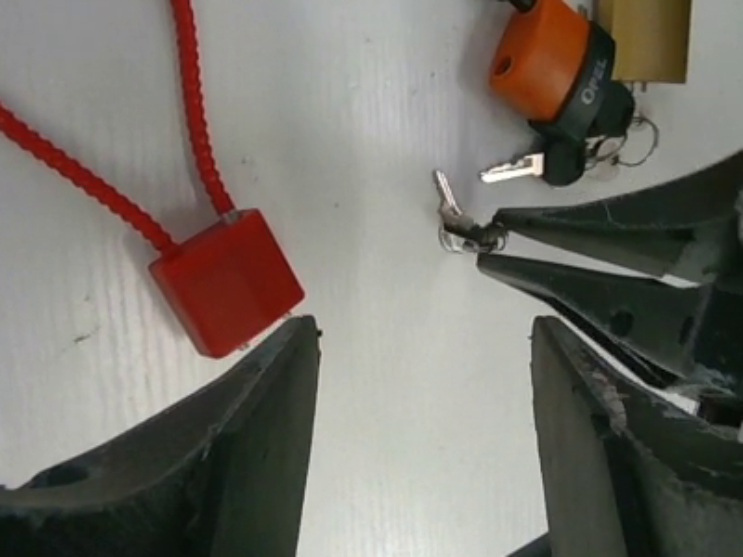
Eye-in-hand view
Q1. With x increasing to the right across the image, is the x-coordinate of the keys at (459, 225) less than that of the brass padlock at (645, 23)?
A1. yes

Q2. Which way would you flick the brass padlock at (645, 23), left or right from the camera's view, to widen its gap to the keys at (459, 225)?
A2. right

Q3. To come at the orange padlock at (547, 58) from its side facing the gripper, should you approach it from its left or right, in the camera's view?
A3. left

Q4. Turned upside down by a half turn, would the image show the orange padlock at (547, 58) in its right half?
A4. no

